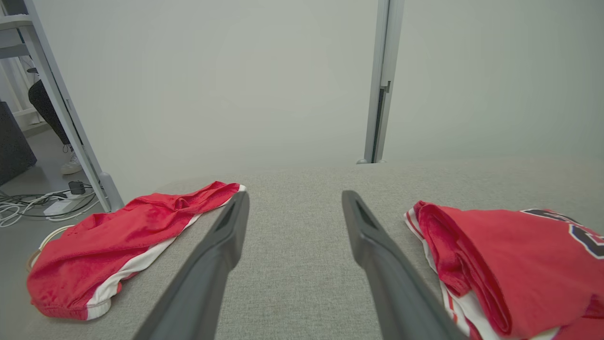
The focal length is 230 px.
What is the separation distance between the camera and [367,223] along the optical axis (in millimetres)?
88

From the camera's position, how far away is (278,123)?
0.80 metres

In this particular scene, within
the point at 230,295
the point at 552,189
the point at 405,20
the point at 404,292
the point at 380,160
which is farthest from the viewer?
the point at 380,160

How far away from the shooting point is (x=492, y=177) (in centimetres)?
42.9

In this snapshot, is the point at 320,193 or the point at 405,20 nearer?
the point at 320,193

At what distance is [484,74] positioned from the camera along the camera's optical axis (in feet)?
2.37

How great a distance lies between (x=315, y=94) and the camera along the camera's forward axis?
75.7 cm

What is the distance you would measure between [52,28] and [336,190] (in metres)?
0.93

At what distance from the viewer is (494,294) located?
0.628 feet

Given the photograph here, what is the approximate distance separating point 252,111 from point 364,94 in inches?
14.49

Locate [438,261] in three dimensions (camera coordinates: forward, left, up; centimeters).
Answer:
(23.1, -13.9, -9.3)

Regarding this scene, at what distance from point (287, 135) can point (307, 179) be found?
381mm

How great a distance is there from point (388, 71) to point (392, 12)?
6.06 inches

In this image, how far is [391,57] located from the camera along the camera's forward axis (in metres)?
0.71

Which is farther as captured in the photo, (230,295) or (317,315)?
(230,295)

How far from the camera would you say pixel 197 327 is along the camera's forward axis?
2.06 inches

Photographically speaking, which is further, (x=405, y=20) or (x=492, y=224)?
(x=405, y=20)

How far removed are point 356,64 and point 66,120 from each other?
985 mm

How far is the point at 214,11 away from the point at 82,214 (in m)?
1.09

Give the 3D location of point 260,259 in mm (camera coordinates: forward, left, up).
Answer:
(277, 51, -109)

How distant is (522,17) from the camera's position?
65.2 cm

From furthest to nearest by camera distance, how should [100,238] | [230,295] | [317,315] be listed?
[100,238], [230,295], [317,315]

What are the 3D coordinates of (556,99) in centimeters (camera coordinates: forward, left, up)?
(75.4, -85.6, 24.1)
